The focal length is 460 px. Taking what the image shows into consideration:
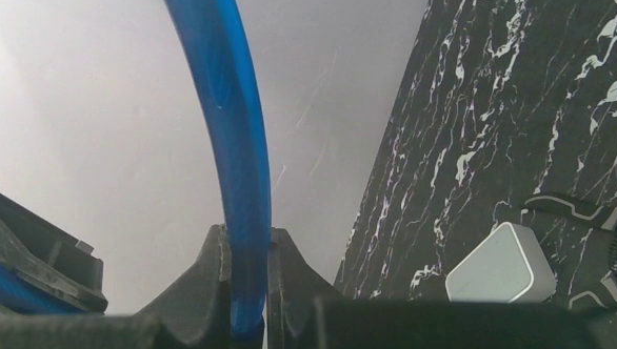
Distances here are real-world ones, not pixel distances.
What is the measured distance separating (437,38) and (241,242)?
667 mm

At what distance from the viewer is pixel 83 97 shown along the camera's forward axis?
738 millimetres

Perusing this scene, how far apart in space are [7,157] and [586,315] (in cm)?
82.0

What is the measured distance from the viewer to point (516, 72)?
0.509m

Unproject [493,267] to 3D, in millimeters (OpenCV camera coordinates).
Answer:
(164, 84, 426)

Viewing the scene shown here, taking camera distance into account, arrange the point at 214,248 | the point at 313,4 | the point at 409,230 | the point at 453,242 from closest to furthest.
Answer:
1. the point at 214,248
2. the point at 453,242
3. the point at 409,230
4. the point at 313,4

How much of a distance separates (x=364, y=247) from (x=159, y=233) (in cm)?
36.6

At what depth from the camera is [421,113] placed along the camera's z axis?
690 millimetres

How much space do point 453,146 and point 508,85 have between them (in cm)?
10.0

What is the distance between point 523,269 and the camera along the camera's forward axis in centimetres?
39.2

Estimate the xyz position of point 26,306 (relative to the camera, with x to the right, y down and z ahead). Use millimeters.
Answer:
(-109, 52, 166)

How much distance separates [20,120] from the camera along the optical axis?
0.723 metres

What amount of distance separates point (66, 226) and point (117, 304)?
0.569ft

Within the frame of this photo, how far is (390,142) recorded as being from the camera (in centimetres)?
76.3

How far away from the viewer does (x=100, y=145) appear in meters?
0.758

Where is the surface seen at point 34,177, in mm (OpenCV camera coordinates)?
(-476, 5, 744)

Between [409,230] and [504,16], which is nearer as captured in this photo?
[504,16]

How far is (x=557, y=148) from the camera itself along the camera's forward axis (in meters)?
0.425

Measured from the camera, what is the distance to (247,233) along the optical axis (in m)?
0.112

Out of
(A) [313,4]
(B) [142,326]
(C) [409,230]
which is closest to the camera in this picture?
(B) [142,326]

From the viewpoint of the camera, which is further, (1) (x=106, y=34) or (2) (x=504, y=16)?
(1) (x=106, y=34)

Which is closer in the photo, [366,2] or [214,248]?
[214,248]

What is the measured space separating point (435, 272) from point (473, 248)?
6.9 cm
